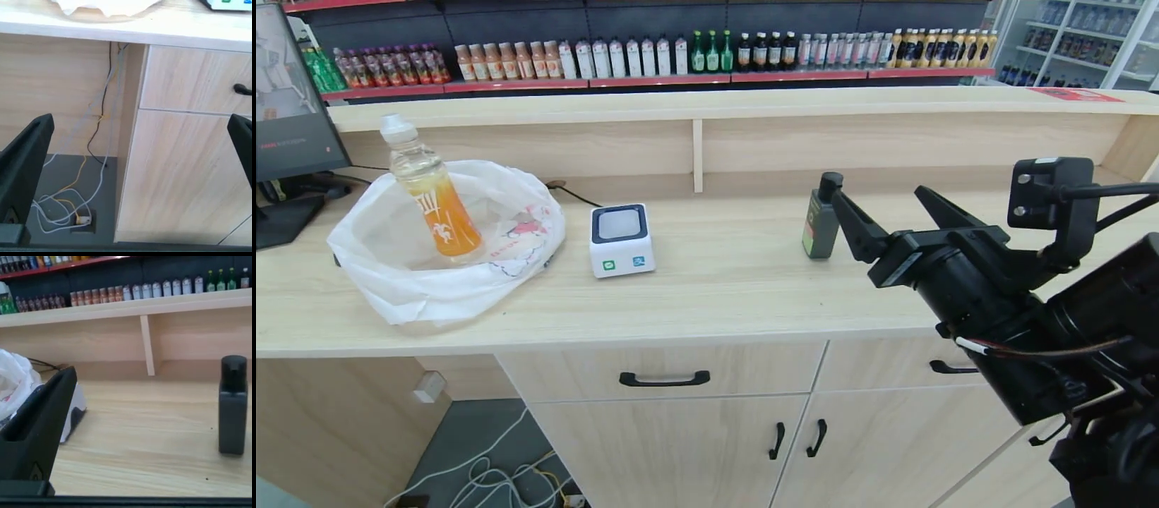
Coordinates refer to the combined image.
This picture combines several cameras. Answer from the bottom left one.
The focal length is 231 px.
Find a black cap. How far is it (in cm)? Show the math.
Pixel: (234, 372)
Edges: (233, 391), (234, 355)
Size in the image = sqrt((234 - 233)^2 + (391 - 355)^2) = 36 px
Physical size ≈ 4.4 cm
Distance from the camera = focal length * physical size / size in the image = 231 * 4.4 / 36 = 28.2 cm
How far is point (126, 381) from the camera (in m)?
0.588
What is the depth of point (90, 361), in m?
0.746
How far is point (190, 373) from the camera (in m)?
0.567
